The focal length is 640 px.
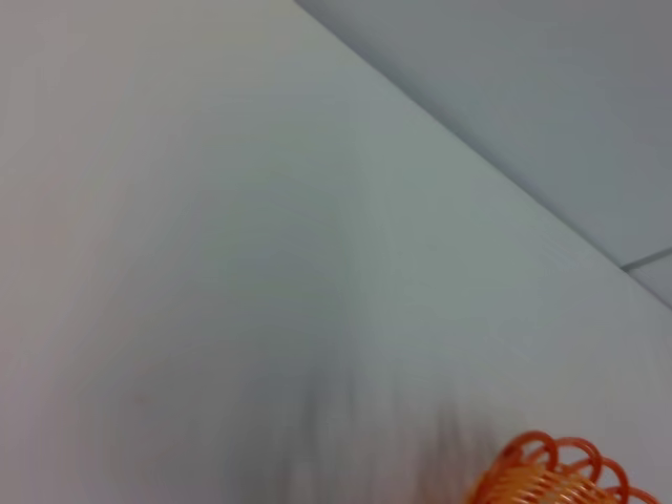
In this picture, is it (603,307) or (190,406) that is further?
(603,307)

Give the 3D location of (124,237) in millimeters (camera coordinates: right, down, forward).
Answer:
(-62, -5, 195)

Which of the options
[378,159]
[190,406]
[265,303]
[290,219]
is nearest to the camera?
[190,406]

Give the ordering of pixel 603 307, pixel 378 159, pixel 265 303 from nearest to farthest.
pixel 265 303, pixel 378 159, pixel 603 307

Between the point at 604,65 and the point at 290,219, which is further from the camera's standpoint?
the point at 604,65

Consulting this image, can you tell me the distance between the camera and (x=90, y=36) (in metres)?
0.219

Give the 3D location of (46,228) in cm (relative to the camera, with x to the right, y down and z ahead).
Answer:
(-7.8, -0.7, 17.9)

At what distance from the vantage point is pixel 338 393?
23.4 centimetres

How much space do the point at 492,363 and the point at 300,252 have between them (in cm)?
12.9

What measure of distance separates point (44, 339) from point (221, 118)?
0.383 feet

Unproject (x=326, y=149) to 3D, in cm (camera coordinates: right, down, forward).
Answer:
(-0.1, -4.8, 29.3)

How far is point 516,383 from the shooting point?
1.077 feet

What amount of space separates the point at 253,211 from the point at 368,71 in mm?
151

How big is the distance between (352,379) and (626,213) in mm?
321

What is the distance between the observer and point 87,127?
20.2cm

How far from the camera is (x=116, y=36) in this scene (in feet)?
0.745

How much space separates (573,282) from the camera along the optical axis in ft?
1.451

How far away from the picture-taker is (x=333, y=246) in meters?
0.267

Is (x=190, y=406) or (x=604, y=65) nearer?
(x=190, y=406)

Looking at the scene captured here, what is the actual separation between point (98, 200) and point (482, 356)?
0.658ft

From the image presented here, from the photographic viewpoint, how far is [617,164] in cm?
42.6

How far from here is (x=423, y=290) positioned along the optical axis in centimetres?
30.2

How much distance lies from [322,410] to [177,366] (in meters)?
0.059
